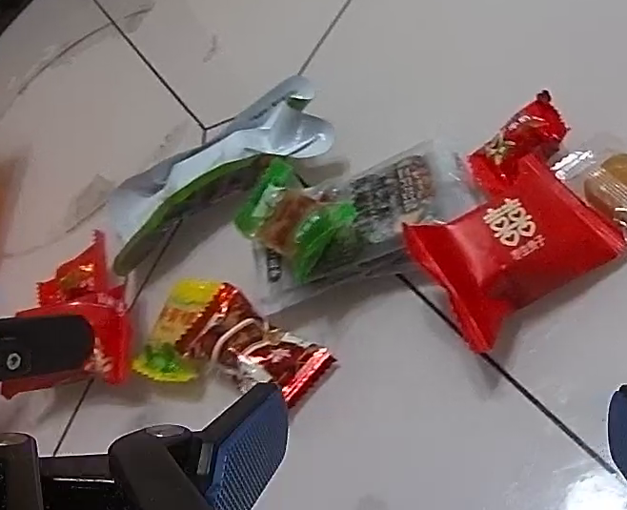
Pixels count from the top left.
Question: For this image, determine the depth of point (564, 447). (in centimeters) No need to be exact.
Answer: 20 centimeters

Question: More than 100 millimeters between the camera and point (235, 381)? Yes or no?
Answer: yes

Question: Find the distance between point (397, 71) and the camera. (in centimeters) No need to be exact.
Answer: 33 centimeters

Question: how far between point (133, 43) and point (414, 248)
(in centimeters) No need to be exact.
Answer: 33 centimeters

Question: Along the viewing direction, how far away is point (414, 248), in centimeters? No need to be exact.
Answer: 22 centimeters

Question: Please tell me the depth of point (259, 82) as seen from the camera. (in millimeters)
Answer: 370 millimeters

